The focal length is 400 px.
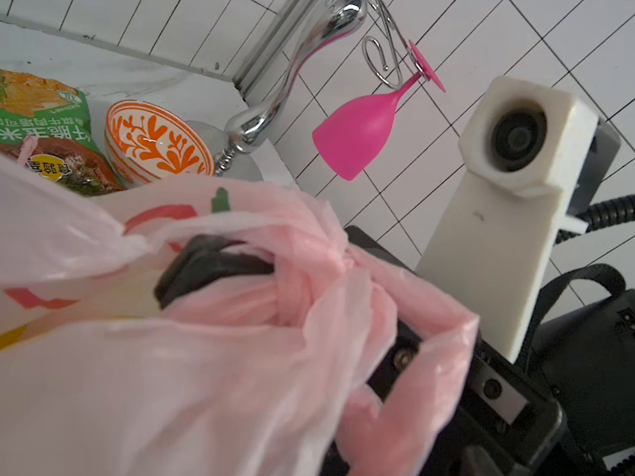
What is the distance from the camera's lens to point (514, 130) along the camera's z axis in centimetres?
12.3

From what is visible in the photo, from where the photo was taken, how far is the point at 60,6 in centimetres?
54.5

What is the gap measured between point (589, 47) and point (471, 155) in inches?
21.83

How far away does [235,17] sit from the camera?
2.317 ft

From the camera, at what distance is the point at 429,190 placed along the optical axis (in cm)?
66.7

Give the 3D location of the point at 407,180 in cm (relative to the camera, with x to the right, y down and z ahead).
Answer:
(15.9, -9.2, 68.6)

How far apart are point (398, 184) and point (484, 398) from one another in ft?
1.960

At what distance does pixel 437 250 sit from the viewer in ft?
0.508

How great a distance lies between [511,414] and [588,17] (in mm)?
610

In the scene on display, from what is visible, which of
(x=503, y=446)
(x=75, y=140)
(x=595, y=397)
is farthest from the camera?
(x=75, y=140)

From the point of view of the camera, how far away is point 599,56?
518 millimetres

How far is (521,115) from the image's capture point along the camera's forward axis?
0.397 ft

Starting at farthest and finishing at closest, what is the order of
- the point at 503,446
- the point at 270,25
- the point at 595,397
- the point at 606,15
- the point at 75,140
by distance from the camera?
the point at 270,25, the point at 606,15, the point at 75,140, the point at 595,397, the point at 503,446

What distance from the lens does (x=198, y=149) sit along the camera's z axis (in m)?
0.507

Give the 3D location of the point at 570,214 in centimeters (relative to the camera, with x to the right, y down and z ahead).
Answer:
(8.2, -0.7, 12.4)

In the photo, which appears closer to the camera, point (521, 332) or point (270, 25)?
point (521, 332)

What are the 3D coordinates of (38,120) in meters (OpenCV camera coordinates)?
(-0.255, -0.102, 0.401)

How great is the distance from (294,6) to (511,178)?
0.735m

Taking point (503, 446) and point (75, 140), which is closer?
point (503, 446)

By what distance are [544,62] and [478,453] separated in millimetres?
626

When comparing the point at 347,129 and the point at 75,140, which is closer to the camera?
the point at 75,140

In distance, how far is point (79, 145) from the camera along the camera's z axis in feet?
1.341
